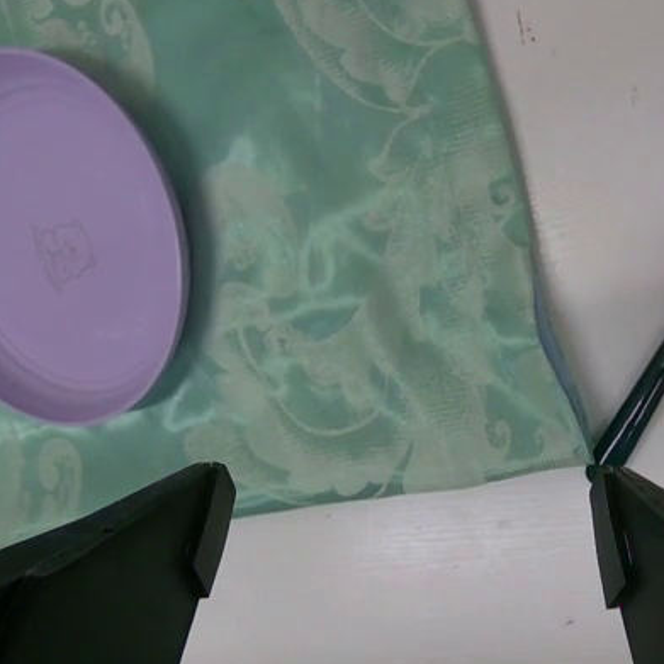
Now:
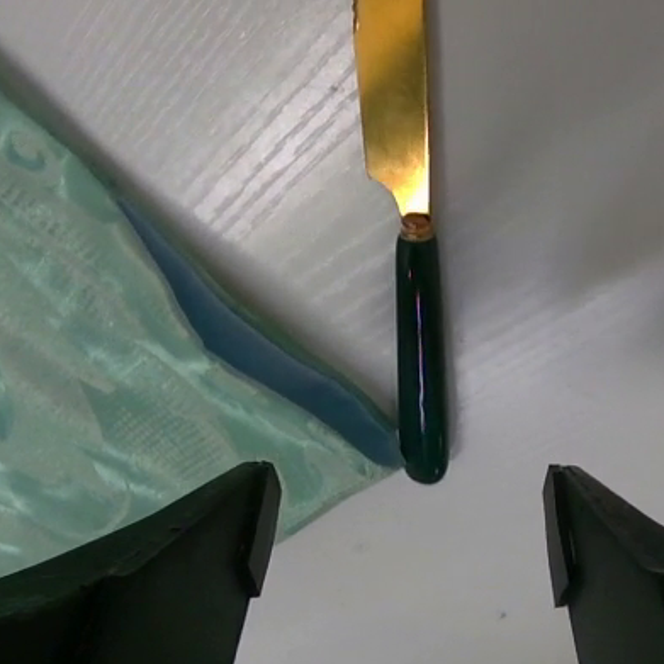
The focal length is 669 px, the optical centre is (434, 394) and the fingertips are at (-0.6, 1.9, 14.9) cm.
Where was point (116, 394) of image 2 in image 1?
[421, 344]
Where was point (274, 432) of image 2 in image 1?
[524, 406]
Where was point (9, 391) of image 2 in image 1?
[356, 309]
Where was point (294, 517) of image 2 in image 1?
[500, 469]
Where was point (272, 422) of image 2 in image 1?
[529, 398]
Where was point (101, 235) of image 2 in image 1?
[506, 250]
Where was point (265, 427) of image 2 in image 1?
[519, 401]
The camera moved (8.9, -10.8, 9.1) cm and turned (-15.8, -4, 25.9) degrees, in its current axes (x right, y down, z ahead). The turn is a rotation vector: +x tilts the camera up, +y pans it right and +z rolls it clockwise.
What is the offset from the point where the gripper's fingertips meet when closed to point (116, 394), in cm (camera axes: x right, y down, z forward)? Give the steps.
In image 1: (421, 344)
Lens distortion: small
Corrected for the turn = (421, 344) rotated by (15.8, 4, -25.9) degrees = (402, 157)
Parallax in x = 402 - 116 = 286 px
Pixels from centre = 402 - 434 = -32 px
Depth = (focal length × move right - pixels from centre × move ahead) / parallax = (669 × 8.9 - (-32) × 9.1) / 286 = (5954.1 - (-291.2)) / 286 = 6245.3 / 286 = 21.8 cm
Right of the camera = (x - centre x) × depth / focal length = (116 - 434) × 21.8 / 669 = -10.4 cm
Down from the camera = (y - centre y) × depth / focal length = (394 - 394) × 21.8 / 669 = 0.0 cm
From the fingertips = (right, down, depth) - fingertips = (-10.4, 0.0, 21.8) - (-0.6, 1.9, 14.9) = (-9.8, -1.9, 6.9) cm
Between the fingers? no
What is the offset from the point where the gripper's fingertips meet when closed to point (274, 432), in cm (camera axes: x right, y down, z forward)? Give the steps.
In image 1: (524, 406)
Lens distortion: small
Corrected for the turn = (524, 406) rotated by (15.8, 4, -25.9) degrees = (529, 169)
Parallax in y = 169 - 432 = -263 px
Pixels from centre = 169 - 394 = -225 px
Depth = (focal length × move down - pixels from centre × move ahead) / parallax = (669 × (-10.8) - (-225) × 9.1) / (-263) = (-7225.2 - (-2047.5)) / (-263) = -5177.7 / (-263) = 19.7 cm
Right of the camera = (x - centre x) × depth / focal length = (274 - 434) × 19.7 / 669 = -4.7 cm
Down from the camera = (y - centre y) × depth / focal length = (432 - 394) × 19.7 / 669 = 1.1 cm
From the fingertips = (right, down, depth) - fingertips = (-4.7, 1.1, 19.7) - (-0.6, 1.9, 14.9) = (-4.1, -0.8, 4.8) cm
Between the fingers? no
